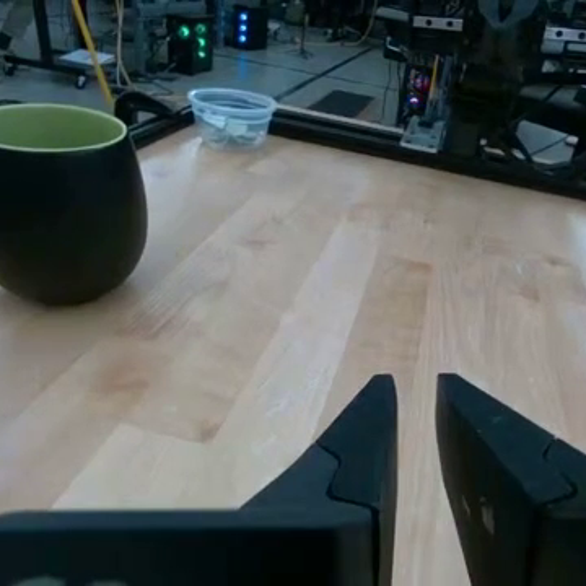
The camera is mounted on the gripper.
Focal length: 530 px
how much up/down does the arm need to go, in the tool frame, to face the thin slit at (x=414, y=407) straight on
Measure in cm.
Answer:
Down 10.8 cm
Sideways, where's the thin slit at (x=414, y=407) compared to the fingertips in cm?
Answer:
Right 1.9 cm
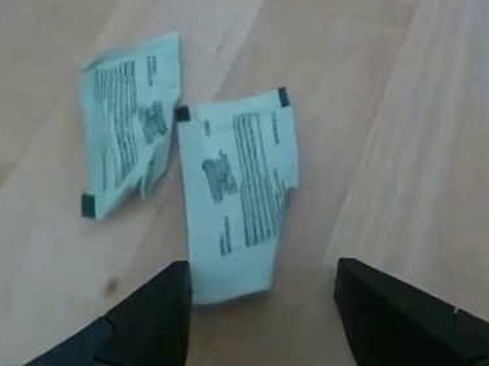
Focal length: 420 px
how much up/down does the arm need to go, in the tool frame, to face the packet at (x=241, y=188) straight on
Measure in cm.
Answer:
Up 1.9 cm
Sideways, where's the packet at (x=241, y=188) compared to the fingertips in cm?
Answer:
Left 0.5 cm
